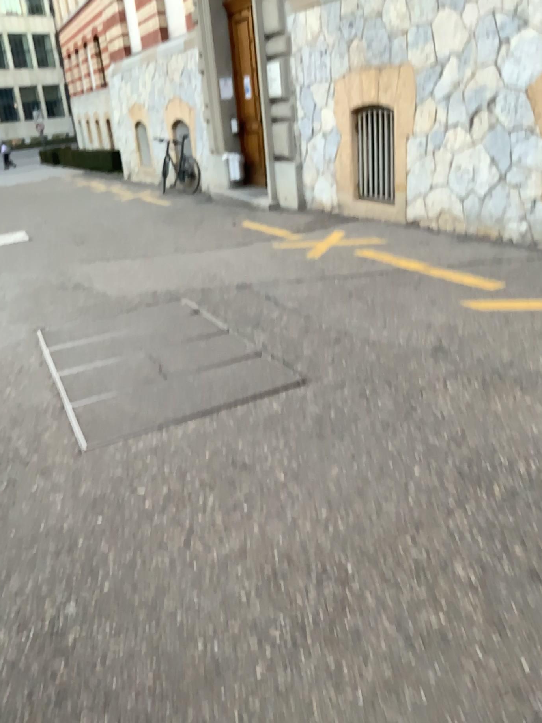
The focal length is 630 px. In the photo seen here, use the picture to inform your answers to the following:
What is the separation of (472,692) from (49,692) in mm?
1064

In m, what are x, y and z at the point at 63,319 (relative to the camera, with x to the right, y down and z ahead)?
(-1.58, -0.32, 4.83)

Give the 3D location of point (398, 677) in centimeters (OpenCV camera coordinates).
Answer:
(31, 77, 155)

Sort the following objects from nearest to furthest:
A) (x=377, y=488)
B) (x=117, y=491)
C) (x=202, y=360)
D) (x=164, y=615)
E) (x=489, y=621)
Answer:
(x=489, y=621)
(x=164, y=615)
(x=377, y=488)
(x=117, y=491)
(x=202, y=360)

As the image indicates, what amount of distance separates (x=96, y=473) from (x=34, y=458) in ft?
1.31

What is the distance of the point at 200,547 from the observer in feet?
6.93

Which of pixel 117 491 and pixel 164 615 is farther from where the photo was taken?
pixel 117 491

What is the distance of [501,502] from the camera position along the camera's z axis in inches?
83.7

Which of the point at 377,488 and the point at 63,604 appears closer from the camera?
the point at 63,604

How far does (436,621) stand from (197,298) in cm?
360

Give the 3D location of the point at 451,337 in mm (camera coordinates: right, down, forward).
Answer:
(1009, -135, 3547)

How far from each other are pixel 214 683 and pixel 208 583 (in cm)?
37

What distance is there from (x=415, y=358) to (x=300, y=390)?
668 mm

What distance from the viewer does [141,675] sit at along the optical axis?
65.4 inches

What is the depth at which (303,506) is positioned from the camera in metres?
2.25

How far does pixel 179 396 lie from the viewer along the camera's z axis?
10.7 ft

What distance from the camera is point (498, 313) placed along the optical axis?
3.81m

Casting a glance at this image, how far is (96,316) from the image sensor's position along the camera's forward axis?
4.80m

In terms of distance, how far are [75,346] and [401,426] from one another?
2425 mm

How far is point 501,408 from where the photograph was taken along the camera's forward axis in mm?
2714

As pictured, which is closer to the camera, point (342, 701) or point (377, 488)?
point (342, 701)

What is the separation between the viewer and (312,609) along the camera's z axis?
179 cm

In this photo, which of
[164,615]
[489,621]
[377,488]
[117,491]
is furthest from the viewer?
[117,491]
